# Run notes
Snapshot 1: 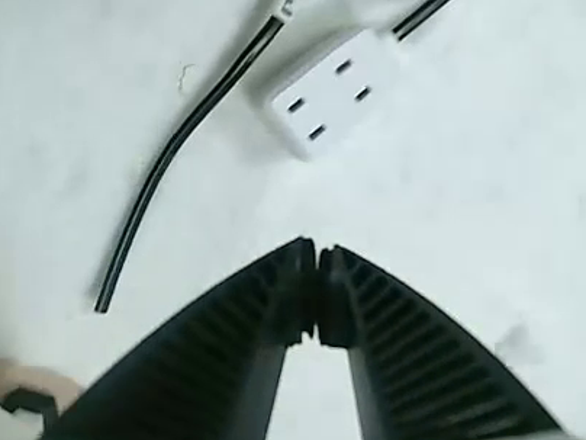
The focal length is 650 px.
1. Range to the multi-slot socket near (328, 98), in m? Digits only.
0.226
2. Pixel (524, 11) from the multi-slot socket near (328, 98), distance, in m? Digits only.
0.094
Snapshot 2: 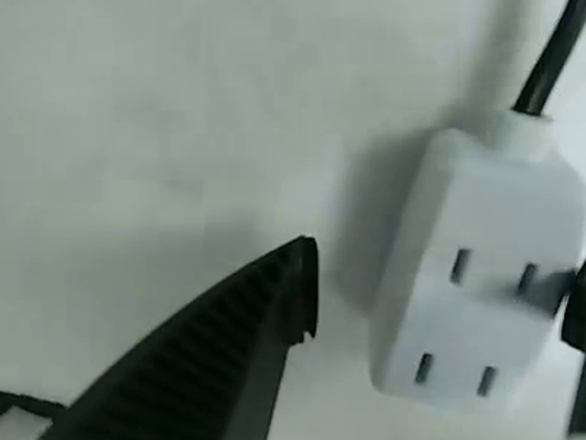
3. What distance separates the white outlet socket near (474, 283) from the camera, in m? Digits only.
0.116
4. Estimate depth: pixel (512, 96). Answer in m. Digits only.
0.118
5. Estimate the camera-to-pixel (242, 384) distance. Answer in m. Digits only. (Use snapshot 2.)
0.095
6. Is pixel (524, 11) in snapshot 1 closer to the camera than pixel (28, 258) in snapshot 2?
no
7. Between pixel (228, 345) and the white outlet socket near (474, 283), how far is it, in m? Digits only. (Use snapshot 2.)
0.045
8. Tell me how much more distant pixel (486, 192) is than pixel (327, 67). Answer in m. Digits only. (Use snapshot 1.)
0.045
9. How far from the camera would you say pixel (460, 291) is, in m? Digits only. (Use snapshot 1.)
0.282
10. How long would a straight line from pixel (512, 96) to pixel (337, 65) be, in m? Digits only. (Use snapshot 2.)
0.034
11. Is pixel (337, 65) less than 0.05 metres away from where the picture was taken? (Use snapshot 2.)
no
